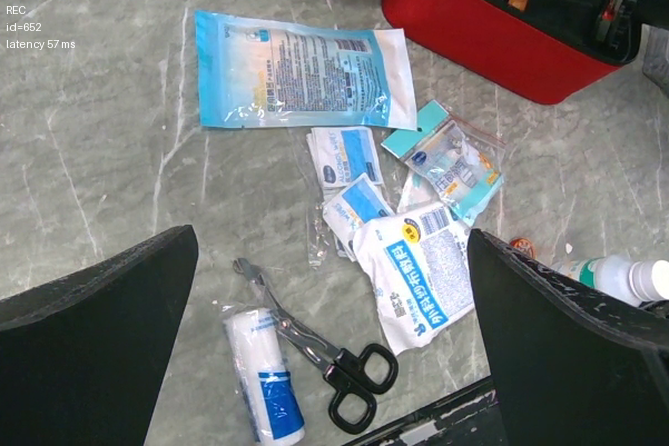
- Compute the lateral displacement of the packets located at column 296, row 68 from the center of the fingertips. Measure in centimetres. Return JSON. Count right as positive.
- {"right_cm": -3.7}
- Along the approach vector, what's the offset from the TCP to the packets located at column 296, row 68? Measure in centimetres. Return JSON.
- {"result_cm": 22.2}
